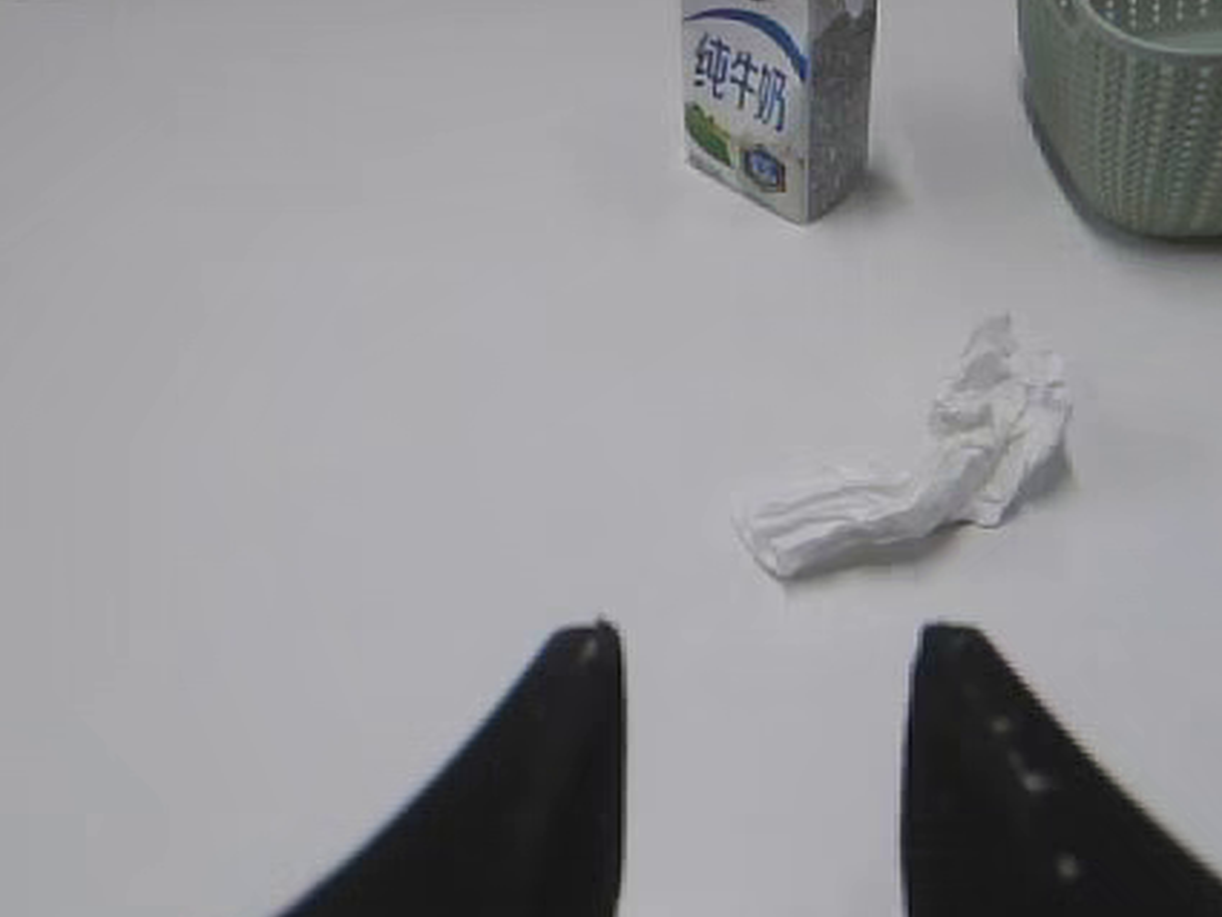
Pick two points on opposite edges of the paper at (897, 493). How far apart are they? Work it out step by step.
Actual size: about 11.0 cm
Edges: (788, 577), (1062, 368)
Size in the image = sqrt((1062 - 788)^2 + (577 - 368)^2) = 345 px
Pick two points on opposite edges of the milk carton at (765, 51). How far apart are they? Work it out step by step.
Actual size: about 6.9 cm
Edges: (682, 51), (872, 51)
Size in the image = 872 - 682 = 190 px
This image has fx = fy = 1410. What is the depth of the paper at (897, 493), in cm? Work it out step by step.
Depth = focal length * actual size / size in the image = 1410 * 11.0 / 345 = 45.0 cm
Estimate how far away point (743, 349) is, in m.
0.489
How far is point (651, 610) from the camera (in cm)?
41.3
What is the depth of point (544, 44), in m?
0.625
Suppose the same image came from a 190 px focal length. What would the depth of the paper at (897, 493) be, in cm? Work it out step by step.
Depth = focal length * actual size / size in the image = 190 * 11.0 / 345 = 6.1 cm
